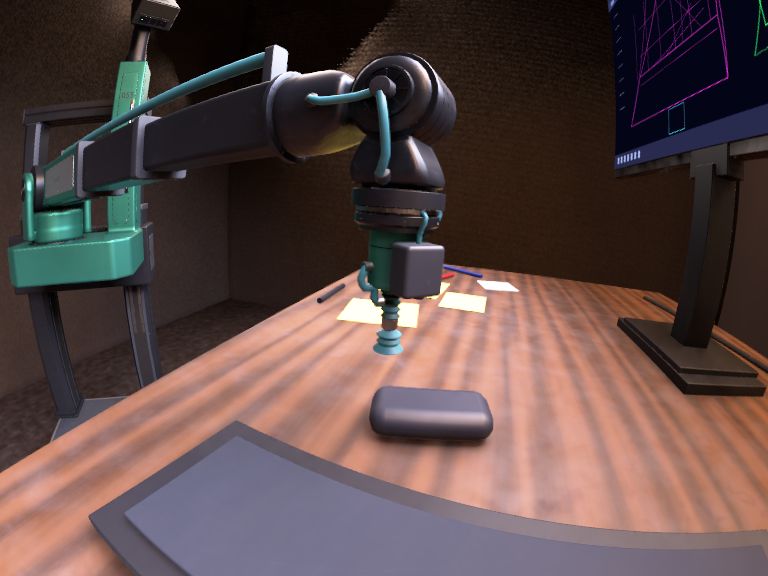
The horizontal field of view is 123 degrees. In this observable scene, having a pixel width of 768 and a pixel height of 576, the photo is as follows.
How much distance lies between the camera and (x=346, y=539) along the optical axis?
16.1 centimetres

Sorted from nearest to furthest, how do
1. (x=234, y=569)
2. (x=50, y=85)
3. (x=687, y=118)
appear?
(x=234, y=569)
(x=687, y=118)
(x=50, y=85)

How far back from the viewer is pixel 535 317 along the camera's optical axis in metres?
0.656

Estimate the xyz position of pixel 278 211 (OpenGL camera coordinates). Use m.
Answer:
(-0.857, 0.621, -2.782)

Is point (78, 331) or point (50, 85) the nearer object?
point (50, 85)

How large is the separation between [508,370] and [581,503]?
232 mm

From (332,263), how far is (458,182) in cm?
112.9

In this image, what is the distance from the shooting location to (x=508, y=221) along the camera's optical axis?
7.685 ft

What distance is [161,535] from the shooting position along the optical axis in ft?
0.450

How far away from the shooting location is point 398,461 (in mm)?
262

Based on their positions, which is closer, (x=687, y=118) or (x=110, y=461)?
(x=110, y=461)

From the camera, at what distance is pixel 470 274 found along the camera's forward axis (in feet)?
3.312

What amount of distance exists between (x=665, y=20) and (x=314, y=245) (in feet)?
8.544

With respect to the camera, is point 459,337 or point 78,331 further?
point 78,331

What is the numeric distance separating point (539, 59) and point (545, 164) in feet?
2.585

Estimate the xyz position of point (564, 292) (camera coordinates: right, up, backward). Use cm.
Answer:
(48.9, -1.2, -88.8)

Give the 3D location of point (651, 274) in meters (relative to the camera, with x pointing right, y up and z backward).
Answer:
(1.961, 0.099, -2.119)

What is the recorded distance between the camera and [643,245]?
209.8 centimetres

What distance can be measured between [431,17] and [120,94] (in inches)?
92.65

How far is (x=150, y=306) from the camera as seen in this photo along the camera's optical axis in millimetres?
962

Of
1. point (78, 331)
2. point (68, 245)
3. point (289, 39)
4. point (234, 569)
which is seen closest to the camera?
point (234, 569)

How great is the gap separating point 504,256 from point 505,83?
1238mm

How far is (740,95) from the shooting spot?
0.881 feet
